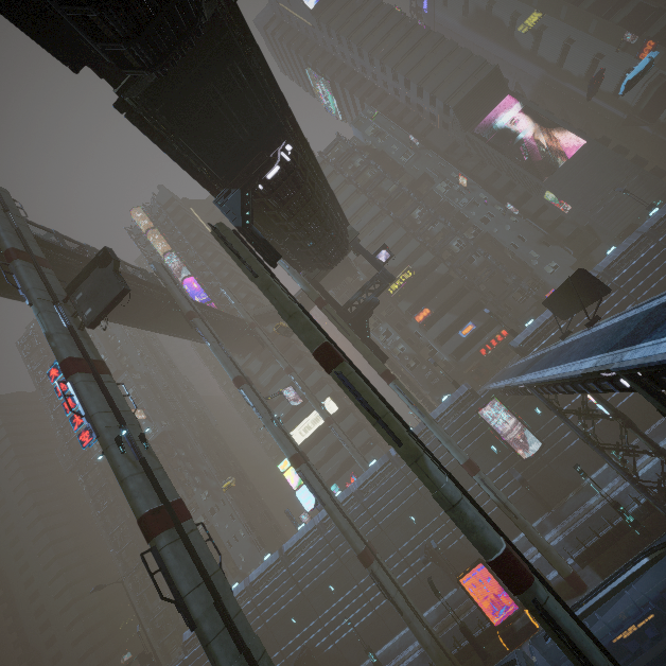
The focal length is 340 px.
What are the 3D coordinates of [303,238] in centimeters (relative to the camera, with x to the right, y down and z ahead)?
(-194, -637, 2280)

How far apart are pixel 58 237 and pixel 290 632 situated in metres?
47.0

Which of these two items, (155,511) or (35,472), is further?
(35,472)

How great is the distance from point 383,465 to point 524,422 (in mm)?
15908

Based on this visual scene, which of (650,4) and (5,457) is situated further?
(5,457)

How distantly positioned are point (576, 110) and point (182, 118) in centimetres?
8697

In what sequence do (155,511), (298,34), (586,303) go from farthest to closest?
1. (298,34)
2. (586,303)
3. (155,511)

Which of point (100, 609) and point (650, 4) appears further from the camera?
point (100, 609)

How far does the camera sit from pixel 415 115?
61.4 meters

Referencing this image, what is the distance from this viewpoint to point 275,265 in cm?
1591

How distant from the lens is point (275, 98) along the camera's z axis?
1603cm

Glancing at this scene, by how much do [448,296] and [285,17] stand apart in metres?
72.3

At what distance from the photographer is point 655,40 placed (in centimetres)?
5338

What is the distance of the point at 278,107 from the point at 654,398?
19012 mm

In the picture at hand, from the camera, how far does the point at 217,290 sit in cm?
6550

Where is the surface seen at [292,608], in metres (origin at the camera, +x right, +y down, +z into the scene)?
(-4.65, 31.57, 38.87)

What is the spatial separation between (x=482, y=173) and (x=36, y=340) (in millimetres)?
96597

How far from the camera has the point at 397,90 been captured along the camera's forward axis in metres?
61.1

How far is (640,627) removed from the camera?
40.6 feet

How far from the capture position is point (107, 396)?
17.4 meters

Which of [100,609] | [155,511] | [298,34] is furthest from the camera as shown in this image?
[298,34]

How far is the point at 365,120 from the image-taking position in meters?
62.6

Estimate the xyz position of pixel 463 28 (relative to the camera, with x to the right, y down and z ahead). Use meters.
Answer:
(29.25, -67.95, 75.63)
